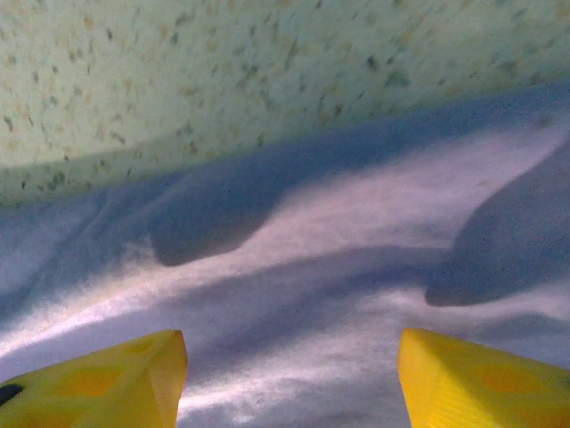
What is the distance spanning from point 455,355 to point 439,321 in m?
0.028

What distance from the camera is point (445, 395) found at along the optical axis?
6.8cm

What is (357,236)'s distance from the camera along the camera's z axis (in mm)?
96

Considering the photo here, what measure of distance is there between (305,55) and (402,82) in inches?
0.96

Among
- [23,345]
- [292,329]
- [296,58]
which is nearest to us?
[296,58]

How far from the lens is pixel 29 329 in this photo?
0.125 meters

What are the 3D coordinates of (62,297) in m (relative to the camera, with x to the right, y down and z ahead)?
(-0.075, 0.027, 0.116)

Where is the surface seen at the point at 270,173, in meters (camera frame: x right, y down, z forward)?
(-0.004, -0.012, 0.093)

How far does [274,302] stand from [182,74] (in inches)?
2.73

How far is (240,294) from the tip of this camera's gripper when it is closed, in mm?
24

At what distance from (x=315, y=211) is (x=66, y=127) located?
75 millimetres

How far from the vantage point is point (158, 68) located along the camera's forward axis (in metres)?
0.091

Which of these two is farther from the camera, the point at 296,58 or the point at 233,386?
the point at 233,386

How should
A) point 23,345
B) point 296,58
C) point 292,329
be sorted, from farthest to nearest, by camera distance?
1. point 23,345
2. point 292,329
3. point 296,58

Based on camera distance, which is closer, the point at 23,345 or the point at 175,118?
the point at 175,118

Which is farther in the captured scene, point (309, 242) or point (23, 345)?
point (23, 345)

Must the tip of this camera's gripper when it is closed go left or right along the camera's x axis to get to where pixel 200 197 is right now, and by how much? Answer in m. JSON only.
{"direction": "left", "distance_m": 0.026}

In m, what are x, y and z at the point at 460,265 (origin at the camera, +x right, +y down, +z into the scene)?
(0.047, 0.013, 0.094)

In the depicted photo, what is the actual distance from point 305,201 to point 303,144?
15 millimetres

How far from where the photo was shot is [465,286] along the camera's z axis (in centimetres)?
9.6

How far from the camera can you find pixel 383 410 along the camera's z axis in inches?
4.44

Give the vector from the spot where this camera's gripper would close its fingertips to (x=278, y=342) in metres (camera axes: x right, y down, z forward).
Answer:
(-0.004, 0.005, 0.018)

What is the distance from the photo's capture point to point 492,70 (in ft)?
0.261

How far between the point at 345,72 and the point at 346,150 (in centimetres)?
1.9

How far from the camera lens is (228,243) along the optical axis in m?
0.102

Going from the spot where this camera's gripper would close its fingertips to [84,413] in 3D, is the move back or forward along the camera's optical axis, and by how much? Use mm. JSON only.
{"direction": "back", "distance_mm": 37}

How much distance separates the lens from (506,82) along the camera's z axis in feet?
0.262
